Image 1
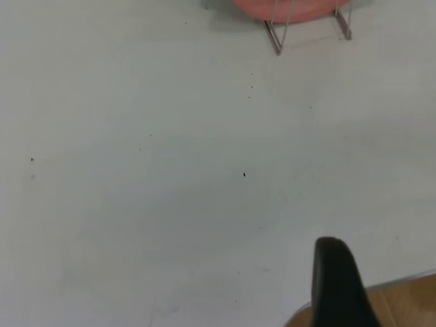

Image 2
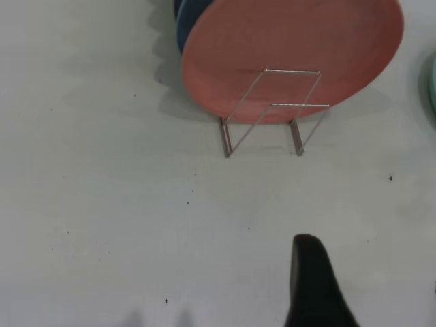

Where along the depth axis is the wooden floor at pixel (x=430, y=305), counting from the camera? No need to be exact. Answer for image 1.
That's 13 inches.

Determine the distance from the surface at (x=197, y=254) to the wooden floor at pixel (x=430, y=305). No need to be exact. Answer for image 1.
I get 7 inches.

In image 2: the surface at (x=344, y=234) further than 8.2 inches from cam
Yes.

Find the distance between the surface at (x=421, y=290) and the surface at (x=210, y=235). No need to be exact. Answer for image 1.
Around 6 inches, point to point.

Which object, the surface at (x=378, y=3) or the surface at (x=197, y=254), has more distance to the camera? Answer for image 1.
The surface at (x=378, y=3) is deeper.

